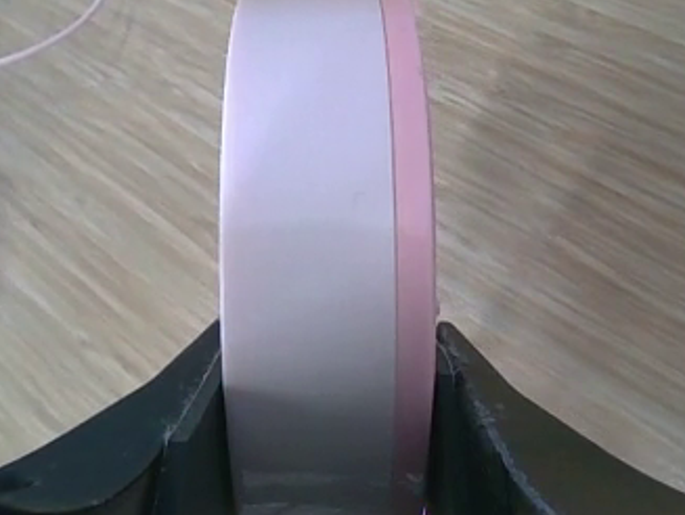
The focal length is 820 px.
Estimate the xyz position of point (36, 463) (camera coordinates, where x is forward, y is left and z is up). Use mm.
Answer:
(81, 30, -20)

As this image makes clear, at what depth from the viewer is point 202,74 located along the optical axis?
0.324 metres

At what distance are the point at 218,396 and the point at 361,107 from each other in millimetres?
42

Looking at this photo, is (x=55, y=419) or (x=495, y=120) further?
(x=55, y=419)

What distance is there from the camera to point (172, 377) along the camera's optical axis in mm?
112

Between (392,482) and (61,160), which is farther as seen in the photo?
(61,160)

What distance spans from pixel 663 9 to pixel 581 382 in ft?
0.360

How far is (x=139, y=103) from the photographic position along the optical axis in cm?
34.2

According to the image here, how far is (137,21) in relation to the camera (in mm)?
346

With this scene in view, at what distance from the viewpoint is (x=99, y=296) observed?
0.347m

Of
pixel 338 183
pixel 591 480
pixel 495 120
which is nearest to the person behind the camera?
pixel 591 480

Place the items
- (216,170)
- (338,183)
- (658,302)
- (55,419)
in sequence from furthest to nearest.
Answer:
(55,419)
(216,170)
(658,302)
(338,183)

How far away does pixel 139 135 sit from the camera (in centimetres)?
34.1

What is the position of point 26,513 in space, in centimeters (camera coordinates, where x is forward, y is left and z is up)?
(4.2, 1.6, -1.3)

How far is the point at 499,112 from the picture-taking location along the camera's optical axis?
256 millimetres

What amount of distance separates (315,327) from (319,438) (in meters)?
0.015

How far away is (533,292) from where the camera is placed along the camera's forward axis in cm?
24.7

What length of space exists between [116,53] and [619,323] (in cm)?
23.7

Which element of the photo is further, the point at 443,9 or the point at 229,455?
the point at 443,9

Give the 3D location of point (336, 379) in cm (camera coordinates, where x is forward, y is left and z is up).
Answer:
(10.5, 0.1, -1.6)

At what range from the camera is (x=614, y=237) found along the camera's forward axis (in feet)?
0.772

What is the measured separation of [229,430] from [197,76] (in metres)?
0.238
